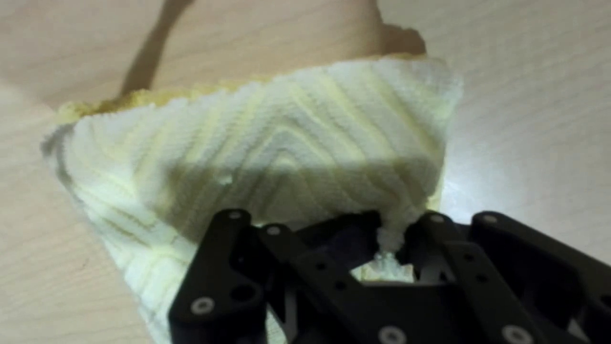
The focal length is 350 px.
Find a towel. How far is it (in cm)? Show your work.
Location: (306, 146)
Opposite edges: (93, 227), (442, 169)
Size in the image = √((442 − 93)² + (227 − 169)²) = 354 px
Actual size ≈ 13.8 cm
Distance from the camera = focal length × actual size ÷ size in the image = 350 × 13.8 ÷ 354 = 13.6 cm
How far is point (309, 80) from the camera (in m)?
0.13
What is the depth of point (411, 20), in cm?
14.8
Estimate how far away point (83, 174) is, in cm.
13.2
